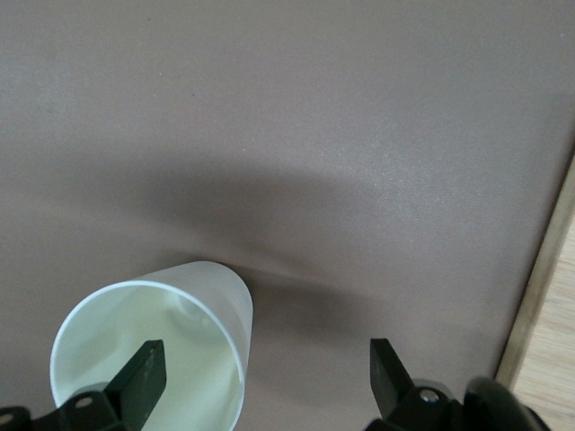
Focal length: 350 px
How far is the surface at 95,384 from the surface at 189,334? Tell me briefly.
~7.3 cm

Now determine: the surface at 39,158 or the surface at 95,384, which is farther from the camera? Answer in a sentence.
The farther one is the surface at 39,158.

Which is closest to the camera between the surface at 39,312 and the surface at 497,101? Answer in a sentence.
The surface at 497,101 is the nearer one.

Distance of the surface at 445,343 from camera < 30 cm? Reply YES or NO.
YES

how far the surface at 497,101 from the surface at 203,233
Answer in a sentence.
I'd say 17.9 cm.

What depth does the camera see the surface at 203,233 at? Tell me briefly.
20.4 cm.

